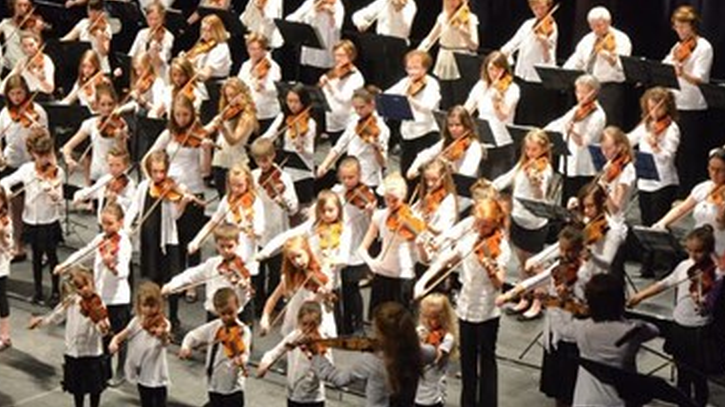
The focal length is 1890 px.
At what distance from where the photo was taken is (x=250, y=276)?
485 inches

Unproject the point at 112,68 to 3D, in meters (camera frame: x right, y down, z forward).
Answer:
(-2.41, -1.30, 18.19)

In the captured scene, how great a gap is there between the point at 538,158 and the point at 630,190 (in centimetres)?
65

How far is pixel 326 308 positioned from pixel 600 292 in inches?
78.4

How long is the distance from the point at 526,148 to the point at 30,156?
12.8 feet

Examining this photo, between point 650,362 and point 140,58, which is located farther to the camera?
point 140,58

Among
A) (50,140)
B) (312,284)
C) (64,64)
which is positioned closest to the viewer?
(312,284)

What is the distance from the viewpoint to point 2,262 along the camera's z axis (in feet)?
42.4

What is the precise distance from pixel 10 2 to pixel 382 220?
592 cm

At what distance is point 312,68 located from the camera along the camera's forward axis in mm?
17850

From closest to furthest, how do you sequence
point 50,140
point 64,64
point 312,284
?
point 312,284, point 50,140, point 64,64

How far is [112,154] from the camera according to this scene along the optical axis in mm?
13127

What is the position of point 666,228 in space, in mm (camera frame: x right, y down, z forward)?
(2035, 168, 12820)

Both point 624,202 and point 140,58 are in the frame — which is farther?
point 140,58

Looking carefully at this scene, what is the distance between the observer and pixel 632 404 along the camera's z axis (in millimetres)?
9393

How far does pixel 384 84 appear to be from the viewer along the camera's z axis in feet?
53.8

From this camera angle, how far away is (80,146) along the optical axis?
1698 cm

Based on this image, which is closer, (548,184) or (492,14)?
(548,184)

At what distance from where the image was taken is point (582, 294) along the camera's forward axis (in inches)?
447

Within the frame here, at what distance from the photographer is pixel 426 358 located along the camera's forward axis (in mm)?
10041

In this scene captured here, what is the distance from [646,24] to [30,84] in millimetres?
5209

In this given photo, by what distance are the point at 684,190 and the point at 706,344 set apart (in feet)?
10.4

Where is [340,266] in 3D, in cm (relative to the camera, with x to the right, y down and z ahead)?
(-15, 42, 1252)
